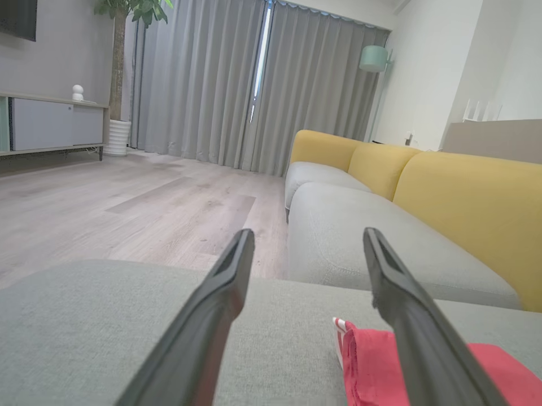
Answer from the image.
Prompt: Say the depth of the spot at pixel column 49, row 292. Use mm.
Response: Roughly 342 millimetres.

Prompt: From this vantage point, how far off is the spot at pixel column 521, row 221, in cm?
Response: Roughly 69.6 centimetres.

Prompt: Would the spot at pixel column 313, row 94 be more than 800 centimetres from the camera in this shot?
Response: Nope.

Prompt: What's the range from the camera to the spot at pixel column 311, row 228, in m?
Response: Roughly 0.854 metres.

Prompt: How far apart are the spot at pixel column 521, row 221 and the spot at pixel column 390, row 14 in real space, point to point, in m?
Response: Roughly 3.476 metres.

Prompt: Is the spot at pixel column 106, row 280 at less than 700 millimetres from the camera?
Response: Yep.

